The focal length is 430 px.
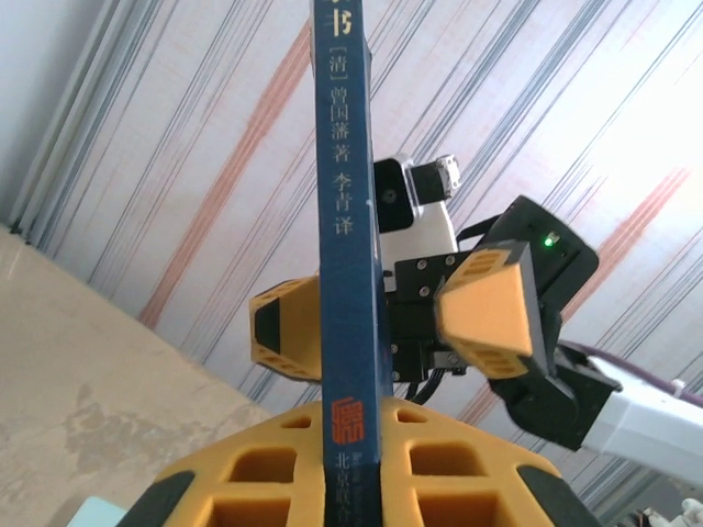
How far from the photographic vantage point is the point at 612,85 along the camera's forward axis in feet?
1.911

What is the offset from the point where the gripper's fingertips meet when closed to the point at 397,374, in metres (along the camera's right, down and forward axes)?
(0.022, 0.020, 0.119)

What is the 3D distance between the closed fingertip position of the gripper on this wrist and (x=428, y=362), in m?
0.123

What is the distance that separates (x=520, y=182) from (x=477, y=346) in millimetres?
542

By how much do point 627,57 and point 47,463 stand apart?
82.9cm

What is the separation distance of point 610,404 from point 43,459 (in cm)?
48.4

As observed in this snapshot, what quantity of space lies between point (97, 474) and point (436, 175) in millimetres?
438

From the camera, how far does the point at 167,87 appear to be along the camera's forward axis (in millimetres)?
654

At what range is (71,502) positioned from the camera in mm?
389

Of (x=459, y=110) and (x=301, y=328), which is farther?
(x=459, y=110)

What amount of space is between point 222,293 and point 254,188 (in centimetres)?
18.1

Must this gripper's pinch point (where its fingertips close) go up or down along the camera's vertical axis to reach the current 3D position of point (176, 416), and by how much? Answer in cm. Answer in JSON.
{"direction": "down", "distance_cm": 15.9}

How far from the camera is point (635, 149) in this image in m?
0.592

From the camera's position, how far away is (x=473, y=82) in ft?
1.984

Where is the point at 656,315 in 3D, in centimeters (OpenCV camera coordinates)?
(45.4, 7.7, 62.7)

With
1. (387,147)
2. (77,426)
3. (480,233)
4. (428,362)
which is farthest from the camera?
(387,147)

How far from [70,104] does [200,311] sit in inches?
14.75

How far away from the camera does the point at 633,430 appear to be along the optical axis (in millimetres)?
266

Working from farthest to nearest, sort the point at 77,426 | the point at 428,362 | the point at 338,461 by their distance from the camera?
the point at 77,426 > the point at 428,362 > the point at 338,461

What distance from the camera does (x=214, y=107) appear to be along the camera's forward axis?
0.653 m

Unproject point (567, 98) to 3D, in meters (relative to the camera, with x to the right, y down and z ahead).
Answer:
(0.305, -0.229, 0.592)

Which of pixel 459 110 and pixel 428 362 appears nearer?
pixel 428 362

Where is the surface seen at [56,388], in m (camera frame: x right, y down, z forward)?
(-0.326, 0.139, 0.477)

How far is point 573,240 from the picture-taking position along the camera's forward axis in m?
0.251

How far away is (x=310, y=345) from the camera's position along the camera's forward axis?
0.752ft

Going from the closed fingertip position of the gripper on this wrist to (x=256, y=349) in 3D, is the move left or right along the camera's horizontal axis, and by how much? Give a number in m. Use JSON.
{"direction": "left", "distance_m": 0.048}

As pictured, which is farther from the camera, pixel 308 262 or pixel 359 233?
pixel 308 262
